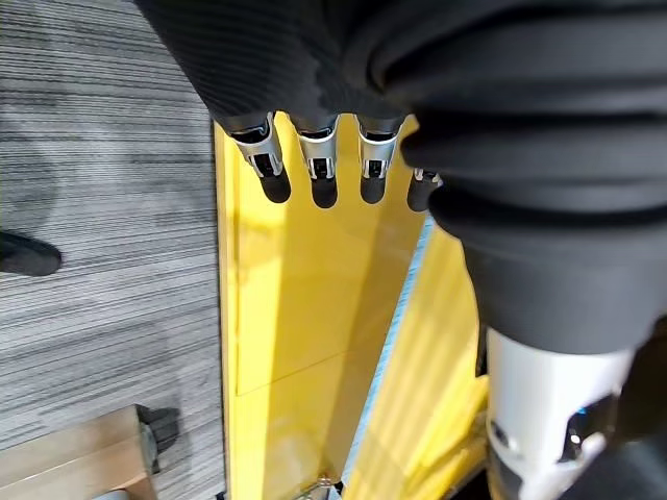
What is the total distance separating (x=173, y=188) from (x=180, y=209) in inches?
1.81

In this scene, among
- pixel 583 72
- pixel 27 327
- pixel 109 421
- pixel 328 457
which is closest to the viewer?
pixel 583 72

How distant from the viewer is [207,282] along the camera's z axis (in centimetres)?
77.4

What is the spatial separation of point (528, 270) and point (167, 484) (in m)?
1.298

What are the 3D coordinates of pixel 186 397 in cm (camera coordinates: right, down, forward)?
(-42.2, 35.2, 89.4)

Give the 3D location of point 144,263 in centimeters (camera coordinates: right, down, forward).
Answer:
(-40.2, -1.2, 67.0)

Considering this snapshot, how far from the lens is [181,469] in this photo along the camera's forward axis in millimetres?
1020

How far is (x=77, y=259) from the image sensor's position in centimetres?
59.8

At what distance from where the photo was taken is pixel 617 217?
0.172ft

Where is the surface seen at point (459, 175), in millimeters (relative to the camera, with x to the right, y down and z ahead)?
(22, -18, 61)

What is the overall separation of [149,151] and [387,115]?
0.629 m

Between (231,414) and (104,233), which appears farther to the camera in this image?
(231,414)

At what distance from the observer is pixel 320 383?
867 millimetres

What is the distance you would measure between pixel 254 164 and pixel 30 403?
853mm

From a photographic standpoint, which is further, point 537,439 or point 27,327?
point 27,327

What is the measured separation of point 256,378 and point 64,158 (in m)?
0.525

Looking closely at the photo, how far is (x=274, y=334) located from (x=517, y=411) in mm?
627

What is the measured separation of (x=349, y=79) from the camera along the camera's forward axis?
65mm

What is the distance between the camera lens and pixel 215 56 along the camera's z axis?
6.9 centimetres

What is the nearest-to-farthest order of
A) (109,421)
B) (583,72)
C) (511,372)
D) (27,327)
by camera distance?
(583,72) → (511,372) → (27,327) → (109,421)

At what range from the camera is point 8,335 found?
0.588 meters

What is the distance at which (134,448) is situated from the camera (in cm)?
71.2

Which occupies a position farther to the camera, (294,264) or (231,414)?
(231,414)
